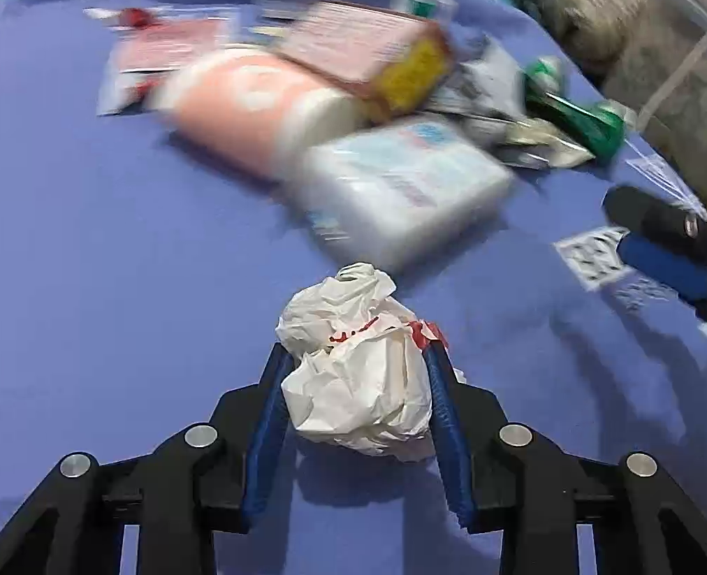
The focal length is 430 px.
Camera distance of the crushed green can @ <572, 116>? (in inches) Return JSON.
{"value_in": 11.0}
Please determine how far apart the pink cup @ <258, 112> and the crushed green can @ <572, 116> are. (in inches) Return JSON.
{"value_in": 9.5}
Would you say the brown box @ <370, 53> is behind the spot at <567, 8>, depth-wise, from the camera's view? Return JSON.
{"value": false}
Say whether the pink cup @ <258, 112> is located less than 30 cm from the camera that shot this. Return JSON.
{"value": true}
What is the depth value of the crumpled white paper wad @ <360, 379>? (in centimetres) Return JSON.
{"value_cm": 10.4}
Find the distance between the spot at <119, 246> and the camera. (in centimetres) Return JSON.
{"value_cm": 16.4}
